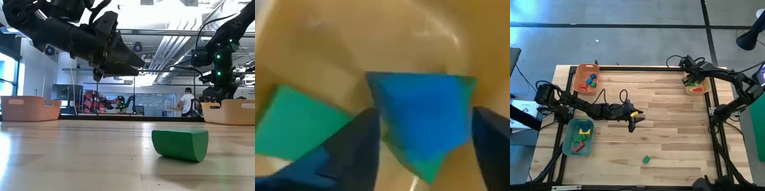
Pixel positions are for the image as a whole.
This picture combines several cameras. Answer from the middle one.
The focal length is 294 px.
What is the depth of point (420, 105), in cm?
13.4
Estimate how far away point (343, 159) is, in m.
0.067
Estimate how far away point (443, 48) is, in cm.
18.9
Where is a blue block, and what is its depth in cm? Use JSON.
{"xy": [418, 114], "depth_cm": 13.4}
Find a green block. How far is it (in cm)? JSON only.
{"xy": [293, 124], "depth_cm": 14.1}
